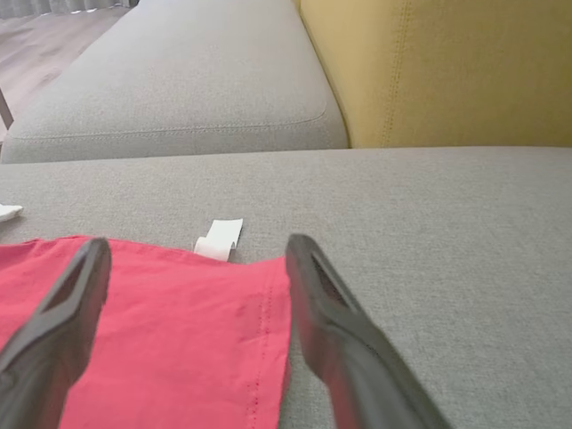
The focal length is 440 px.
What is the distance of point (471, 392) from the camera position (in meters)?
0.26

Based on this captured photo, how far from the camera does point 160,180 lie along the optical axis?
0.43 m

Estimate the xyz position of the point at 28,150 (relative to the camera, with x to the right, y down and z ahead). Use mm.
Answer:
(-406, -102, 630)

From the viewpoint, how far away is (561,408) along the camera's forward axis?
252 mm

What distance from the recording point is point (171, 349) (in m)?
0.25

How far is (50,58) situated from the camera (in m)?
2.28

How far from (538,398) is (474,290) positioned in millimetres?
76

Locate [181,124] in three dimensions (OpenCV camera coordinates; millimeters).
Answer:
(-157, -137, 645)

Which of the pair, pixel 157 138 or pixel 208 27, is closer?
pixel 157 138

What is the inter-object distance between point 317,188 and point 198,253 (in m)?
0.14

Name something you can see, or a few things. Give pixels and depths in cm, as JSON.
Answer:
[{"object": "jersey", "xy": [174, 321], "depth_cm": 26.1}]

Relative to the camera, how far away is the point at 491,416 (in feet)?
0.80

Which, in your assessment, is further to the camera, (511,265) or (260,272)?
(511,265)

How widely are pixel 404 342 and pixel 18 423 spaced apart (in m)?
0.25

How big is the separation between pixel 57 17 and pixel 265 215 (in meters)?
3.80

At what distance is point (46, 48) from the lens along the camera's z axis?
2.46 meters

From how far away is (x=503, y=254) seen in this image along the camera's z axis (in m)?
0.35

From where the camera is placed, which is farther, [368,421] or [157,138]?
[157,138]
